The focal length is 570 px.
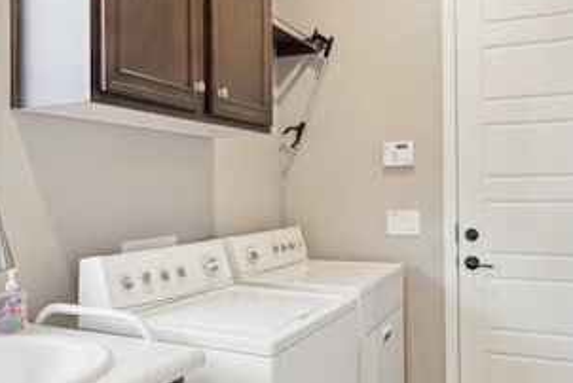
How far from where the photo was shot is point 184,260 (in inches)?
77.1

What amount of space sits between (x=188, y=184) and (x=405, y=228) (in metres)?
1.10

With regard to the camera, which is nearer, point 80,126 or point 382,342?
point 80,126

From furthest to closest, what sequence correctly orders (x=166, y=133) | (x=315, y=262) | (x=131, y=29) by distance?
(x=315, y=262) → (x=166, y=133) → (x=131, y=29)

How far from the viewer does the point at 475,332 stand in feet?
8.67

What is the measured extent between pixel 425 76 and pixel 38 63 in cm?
180

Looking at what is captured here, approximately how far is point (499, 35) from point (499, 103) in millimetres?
312

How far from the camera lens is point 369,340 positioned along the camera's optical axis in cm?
216

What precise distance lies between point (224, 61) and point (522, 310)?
172cm

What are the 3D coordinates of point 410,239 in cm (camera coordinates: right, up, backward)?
(61, -24, -278)

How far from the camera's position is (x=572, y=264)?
97.2 inches

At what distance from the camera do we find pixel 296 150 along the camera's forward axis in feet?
9.98

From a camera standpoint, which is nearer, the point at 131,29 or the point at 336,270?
the point at 131,29

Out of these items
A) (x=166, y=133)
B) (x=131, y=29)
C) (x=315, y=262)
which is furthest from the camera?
(x=315, y=262)

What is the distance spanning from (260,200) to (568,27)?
5.31 feet

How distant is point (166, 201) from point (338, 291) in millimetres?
758

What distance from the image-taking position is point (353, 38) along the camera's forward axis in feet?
9.52

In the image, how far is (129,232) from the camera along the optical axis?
6.69 feet

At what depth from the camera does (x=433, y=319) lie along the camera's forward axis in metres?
2.73

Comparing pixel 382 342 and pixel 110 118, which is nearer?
pixel 110 118

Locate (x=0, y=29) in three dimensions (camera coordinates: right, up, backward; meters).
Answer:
(-0.79, 0.45, -1.58)

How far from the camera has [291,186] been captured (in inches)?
121

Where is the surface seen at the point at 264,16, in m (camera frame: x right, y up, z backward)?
(-0.09, 0.71, -2.30)
